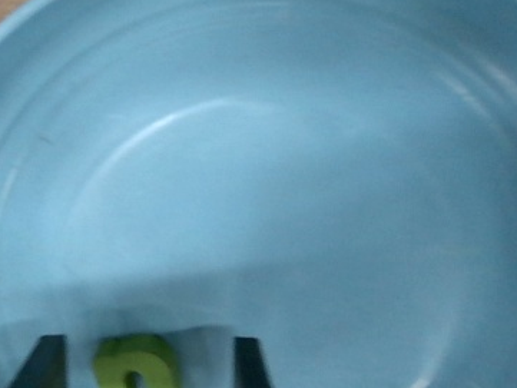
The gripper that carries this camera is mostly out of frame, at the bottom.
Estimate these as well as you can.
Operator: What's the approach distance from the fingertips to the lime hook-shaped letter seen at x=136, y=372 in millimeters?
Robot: 5 mm forward.
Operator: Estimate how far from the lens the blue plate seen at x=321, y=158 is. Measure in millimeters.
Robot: It's about 149 mm away.
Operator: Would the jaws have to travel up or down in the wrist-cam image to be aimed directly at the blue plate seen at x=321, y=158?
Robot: Up in the wrist-cam view.
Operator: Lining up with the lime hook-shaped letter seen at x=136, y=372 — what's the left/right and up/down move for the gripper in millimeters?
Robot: Approximately 4 mm to the left and 2 mm up.
